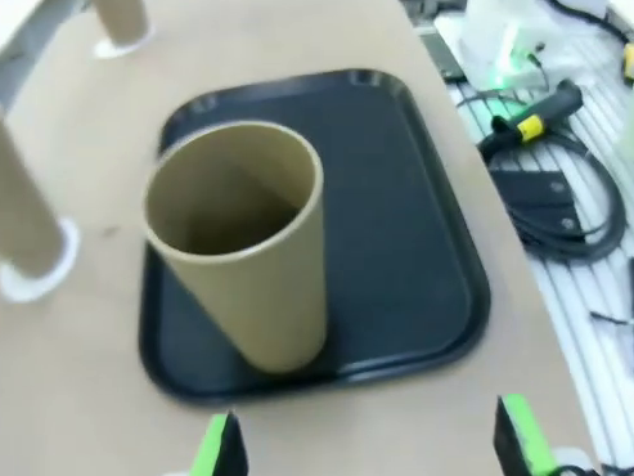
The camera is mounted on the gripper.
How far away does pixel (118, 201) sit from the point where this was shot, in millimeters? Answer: about 439 millimeters
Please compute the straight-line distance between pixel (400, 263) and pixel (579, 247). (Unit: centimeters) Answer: about 29.2 centimeters
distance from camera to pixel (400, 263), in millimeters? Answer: about 364 millimeters
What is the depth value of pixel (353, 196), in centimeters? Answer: about 40.7 centimeters
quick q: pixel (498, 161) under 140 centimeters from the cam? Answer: yes
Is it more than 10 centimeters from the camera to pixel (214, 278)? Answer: yes
